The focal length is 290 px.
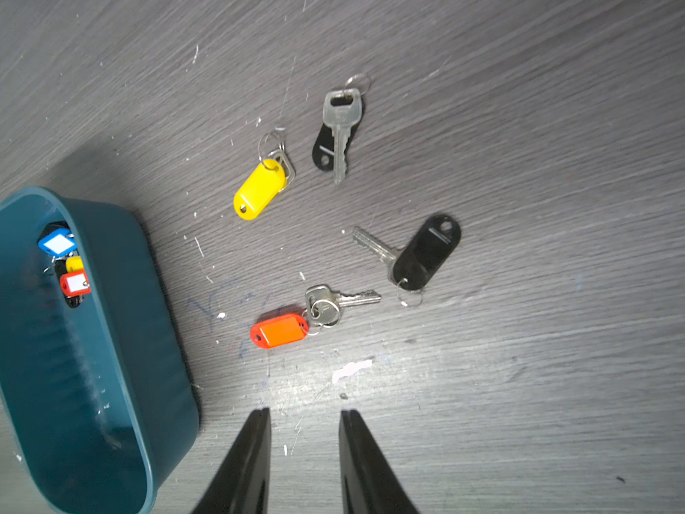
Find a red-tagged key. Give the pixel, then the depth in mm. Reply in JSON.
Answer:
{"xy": [281, 329], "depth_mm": 216}

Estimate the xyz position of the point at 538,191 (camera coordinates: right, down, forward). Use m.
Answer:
(0.106, -0.033, 0.169)

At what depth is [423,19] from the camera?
171mm

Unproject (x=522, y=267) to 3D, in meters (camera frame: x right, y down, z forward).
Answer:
(0.101, 0.005, 0.175)

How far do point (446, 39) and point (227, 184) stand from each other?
0.557 ft

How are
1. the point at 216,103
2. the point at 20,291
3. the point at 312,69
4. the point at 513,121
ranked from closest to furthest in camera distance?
the point at 513,121 → the point at 312,69 → the point at 216,103 → the point at 20,291

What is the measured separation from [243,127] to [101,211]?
12.3cm

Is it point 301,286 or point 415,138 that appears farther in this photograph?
point 301,286

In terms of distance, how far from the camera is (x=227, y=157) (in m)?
0.216

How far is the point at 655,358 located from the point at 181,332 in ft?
1.057

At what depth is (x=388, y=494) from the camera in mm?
67

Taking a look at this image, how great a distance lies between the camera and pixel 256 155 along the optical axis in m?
0.209

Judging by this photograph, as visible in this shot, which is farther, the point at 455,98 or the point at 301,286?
the point at 301,286

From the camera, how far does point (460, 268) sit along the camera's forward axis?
0.183m

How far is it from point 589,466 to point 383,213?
0.181m

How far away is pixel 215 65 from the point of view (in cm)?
20.9

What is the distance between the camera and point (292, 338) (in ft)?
0.710

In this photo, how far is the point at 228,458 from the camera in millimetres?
73
